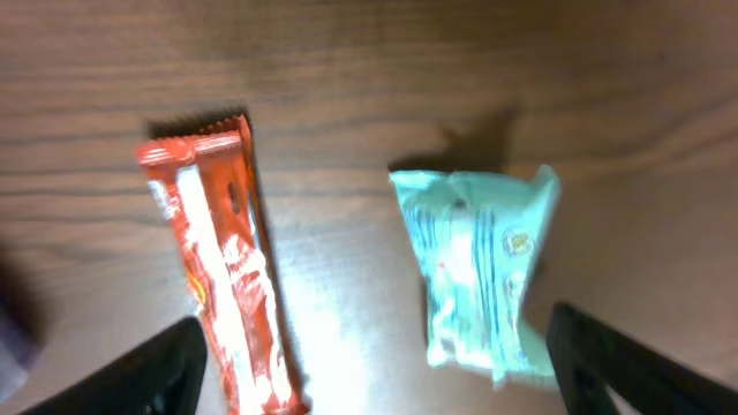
If you average the pixel positions of the snack wrapper seen at (198, 167) and the teal packet seen at (475, 213), is the result to the right or left of the snack wrapper seen at (198, 167)?
(A) right
(B) left
-> (A) right
The arm nudges the snack wrapper seen at (198, 167) directly toward the teal packet seen at (475, 213). In which image direction does the snack wrapper seen at (198, 167) move, right or left?
(A) right
(B) left
-> (A) right
